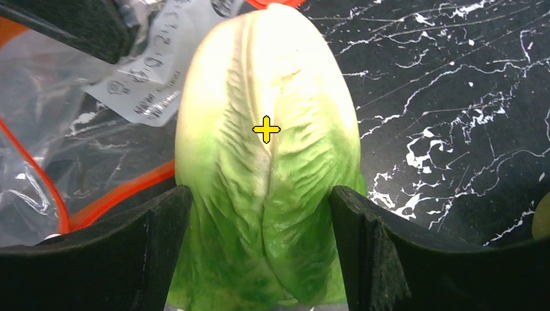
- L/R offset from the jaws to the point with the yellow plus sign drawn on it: 0.4 cm to the right
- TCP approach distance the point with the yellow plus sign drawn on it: 1.0 cm
